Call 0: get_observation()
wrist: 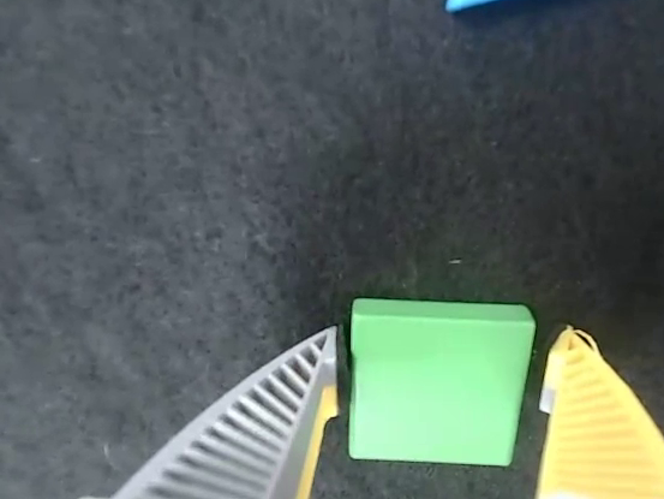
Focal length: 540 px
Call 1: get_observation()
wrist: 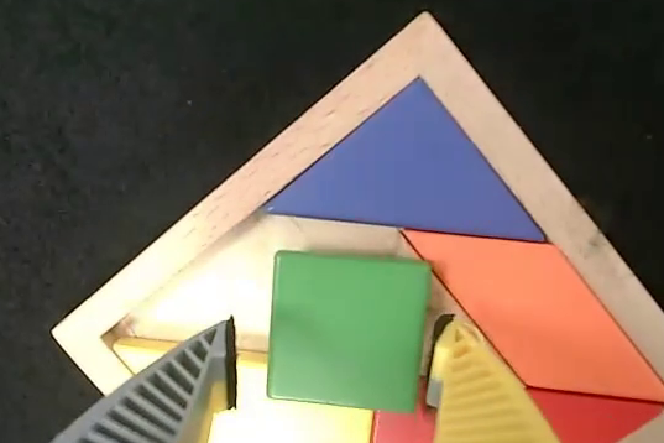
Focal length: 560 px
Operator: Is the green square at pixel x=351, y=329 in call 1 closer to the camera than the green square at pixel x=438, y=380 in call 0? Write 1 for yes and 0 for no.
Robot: 0
